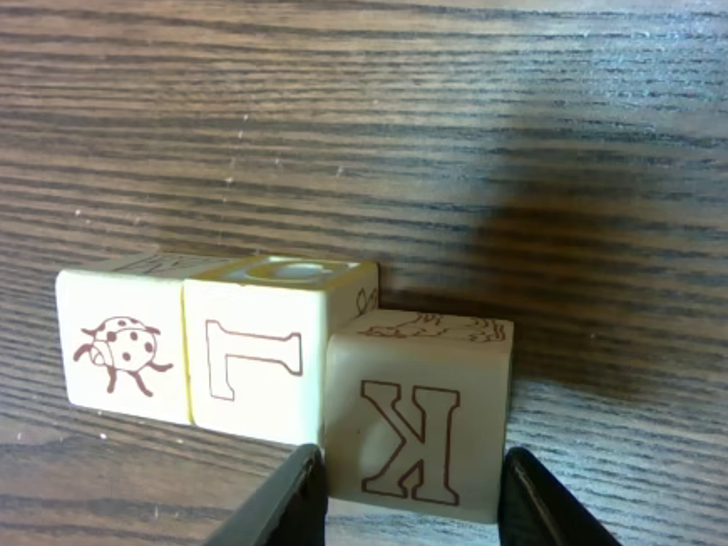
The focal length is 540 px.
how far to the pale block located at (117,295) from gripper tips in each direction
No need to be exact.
left by 0.06 metres, up by 0.02 metres and forward by 0.02 metres
